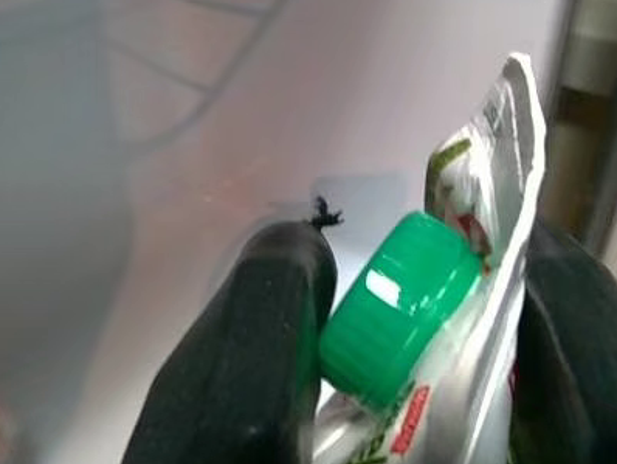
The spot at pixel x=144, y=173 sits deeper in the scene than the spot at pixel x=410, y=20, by 0.07 meters.
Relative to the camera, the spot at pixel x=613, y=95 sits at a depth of 0.26 meters.
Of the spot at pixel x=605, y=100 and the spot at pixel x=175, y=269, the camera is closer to the spot at pixel x=605, y=100.
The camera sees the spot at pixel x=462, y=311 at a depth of 0.08 meters.
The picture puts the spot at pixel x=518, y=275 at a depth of 0.07 meters.
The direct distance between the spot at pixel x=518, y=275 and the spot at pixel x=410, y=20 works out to 0.24 meters.
